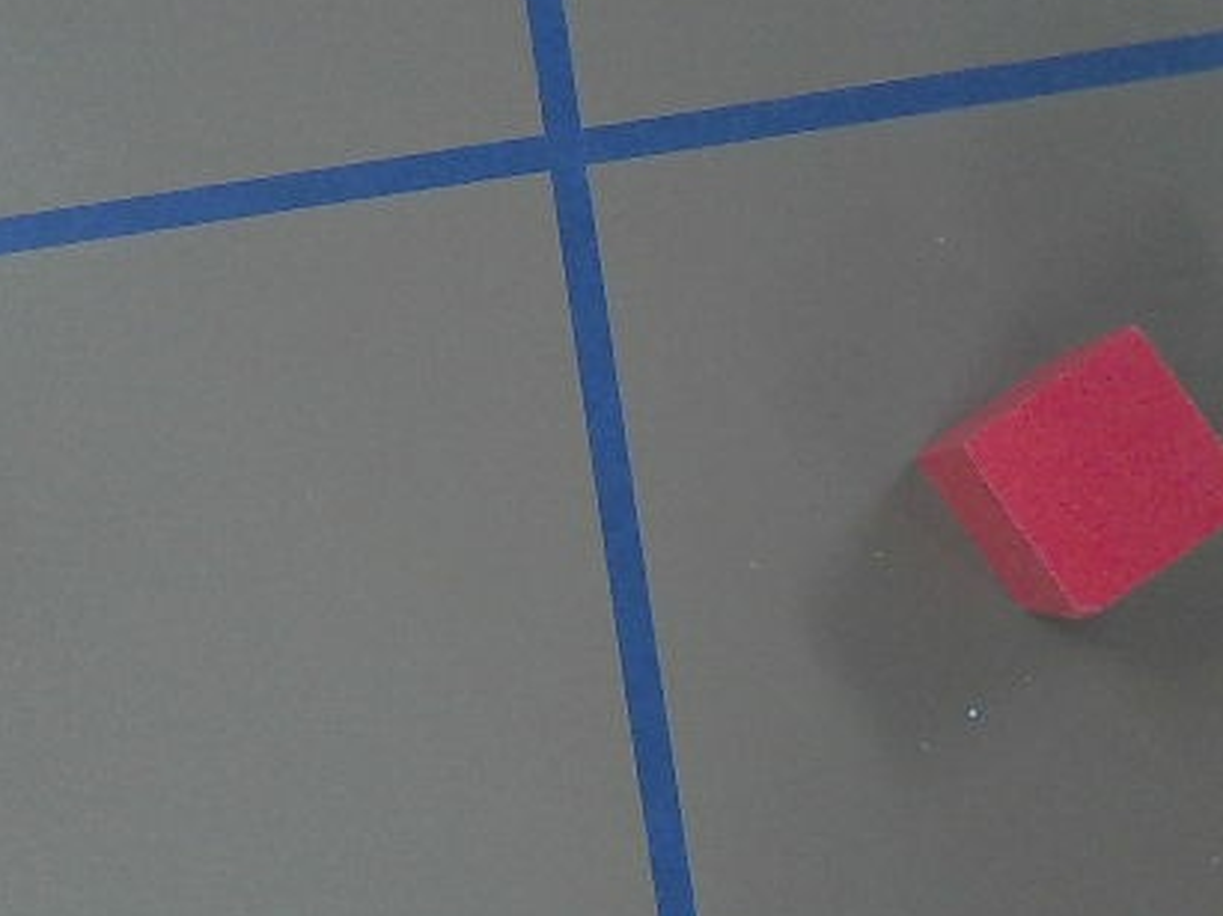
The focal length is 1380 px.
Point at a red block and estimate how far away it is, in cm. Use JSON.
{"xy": [1090, 474], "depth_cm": 31.3}
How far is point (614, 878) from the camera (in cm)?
36.5
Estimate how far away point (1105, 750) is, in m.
0.362
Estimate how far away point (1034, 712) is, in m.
0.363
